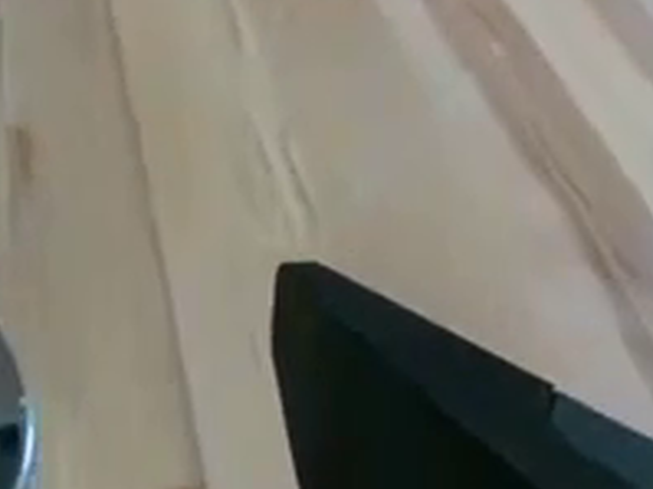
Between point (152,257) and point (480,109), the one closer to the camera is point (152,257).
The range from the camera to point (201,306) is 277 millimeters.
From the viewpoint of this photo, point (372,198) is 313 millimeters away.
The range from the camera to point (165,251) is 288 millimeters.
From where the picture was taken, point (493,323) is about 289 millimeters away.
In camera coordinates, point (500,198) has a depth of 321 millimeters.
